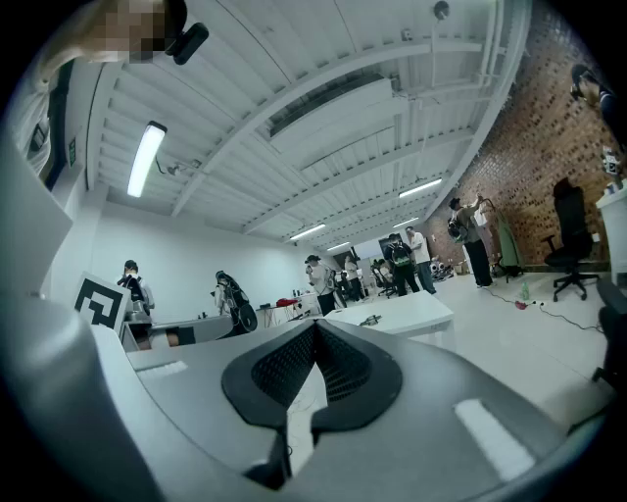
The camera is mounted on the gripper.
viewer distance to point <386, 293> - 4.59 m.
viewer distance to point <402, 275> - 2.88 m.
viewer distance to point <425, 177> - 3.47 m.
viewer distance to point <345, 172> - 2.70 m.
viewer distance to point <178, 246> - 2.35 m.
